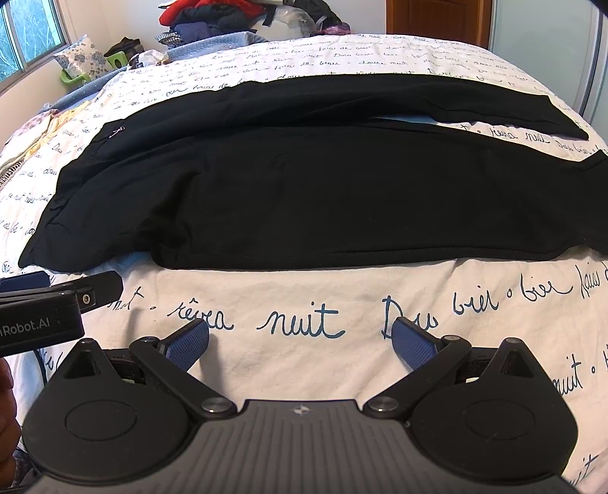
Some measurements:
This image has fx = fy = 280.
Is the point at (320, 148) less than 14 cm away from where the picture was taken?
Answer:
no
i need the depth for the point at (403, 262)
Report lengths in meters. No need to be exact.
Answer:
0.16 m
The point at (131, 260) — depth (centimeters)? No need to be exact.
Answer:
19 cm
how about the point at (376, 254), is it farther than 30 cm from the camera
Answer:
no
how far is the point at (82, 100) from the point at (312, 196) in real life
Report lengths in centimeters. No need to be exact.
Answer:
140 cm
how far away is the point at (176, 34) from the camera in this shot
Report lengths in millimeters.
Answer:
1262 mm
